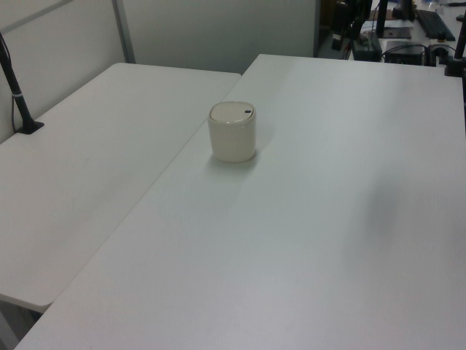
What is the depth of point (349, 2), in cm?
93.6
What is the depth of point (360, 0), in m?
0.953
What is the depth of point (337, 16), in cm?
92.8
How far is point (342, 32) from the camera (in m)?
0.952
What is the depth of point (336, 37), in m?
0.967
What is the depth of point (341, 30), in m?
0.937
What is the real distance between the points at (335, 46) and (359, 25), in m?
0.102
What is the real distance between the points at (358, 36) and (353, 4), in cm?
11.7
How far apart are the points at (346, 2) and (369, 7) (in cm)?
10.9
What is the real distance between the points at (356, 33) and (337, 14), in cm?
13.2
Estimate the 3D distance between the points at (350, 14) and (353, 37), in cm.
10.2
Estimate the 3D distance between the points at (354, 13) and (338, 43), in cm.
6.8
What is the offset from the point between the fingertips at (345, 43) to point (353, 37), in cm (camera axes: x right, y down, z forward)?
2.6, -2.2, 2.7
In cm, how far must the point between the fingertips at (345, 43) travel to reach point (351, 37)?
4.3
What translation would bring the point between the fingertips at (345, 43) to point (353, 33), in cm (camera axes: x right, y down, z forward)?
2.4, -3.0, 2.2
